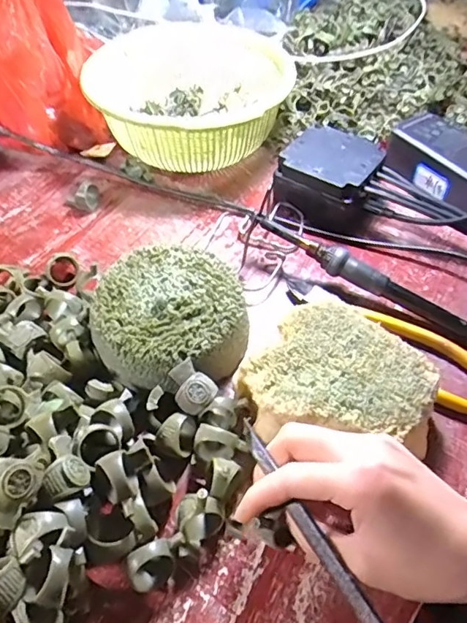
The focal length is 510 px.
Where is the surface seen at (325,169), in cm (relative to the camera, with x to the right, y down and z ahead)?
(7.8, -11.9, 42.8)

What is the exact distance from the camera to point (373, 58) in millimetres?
539

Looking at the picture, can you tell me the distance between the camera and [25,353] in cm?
35.1

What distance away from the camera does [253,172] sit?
508 millimetres

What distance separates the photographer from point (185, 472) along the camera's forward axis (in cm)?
30.7

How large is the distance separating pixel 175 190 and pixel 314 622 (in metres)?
0.367

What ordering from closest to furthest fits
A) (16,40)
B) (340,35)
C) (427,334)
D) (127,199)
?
(427,334)
(16,40)
(127,199)
(340,35)

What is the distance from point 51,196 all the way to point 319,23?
369mm

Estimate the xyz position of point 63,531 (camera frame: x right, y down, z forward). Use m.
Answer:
(-0.080, 0.104, 0.246)

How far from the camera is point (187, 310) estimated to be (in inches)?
13.26

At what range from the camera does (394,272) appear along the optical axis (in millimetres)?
422

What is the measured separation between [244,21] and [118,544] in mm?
577

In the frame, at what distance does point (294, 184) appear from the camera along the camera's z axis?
446mm

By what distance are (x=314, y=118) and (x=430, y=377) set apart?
32.5 cm

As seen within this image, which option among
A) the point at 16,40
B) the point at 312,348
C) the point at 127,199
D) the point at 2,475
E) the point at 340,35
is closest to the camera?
the point at 2,475

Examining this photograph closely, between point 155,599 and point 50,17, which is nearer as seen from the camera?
point 155,599

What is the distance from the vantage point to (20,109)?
1.572 feet

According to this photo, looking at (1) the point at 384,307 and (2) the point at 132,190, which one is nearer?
(1) the point at 384,307

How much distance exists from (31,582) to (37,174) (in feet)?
1.271

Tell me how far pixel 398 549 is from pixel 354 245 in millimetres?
271

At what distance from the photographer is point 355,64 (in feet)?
1.817

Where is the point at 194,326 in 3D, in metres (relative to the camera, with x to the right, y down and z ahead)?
(-0.025, 0.010, 0.330)

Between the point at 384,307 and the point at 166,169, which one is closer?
the point at 384,307
